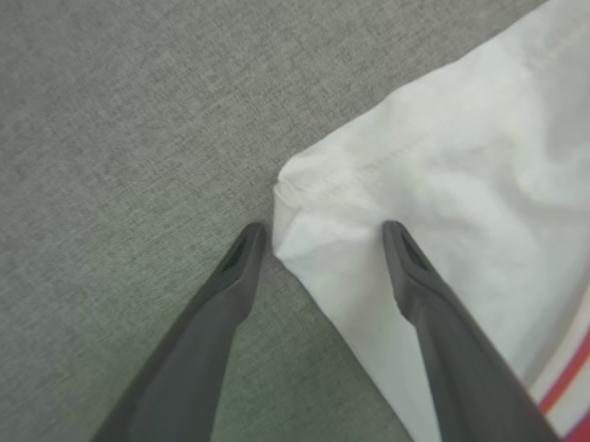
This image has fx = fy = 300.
Between the surface at (47, 190) and the surface at (212, 361), the one that comes first in depth is the surface at (212, 361).
The white sleeve located at (448, 178) and the surface at (212, 361) sit about 83 millimeters from each other.
From the lens, the white sleeve located at (448, 178) is about 90 millimeters away.
Along the camera's viewing axis, the surface at (497, 197) is 90 millimeters out.
In this image, the depth of the surface at (149, 233) is roughly 92 millimeters.
The vector from the surface at (149, 233) to the surface at (215, 24) has a length of 67 millimeters.
The camera is separated from the surface at (215, 24) by 90 millimeters.
The distance between the camera and the surface at (222, 124) comes out to 91 millimeters.
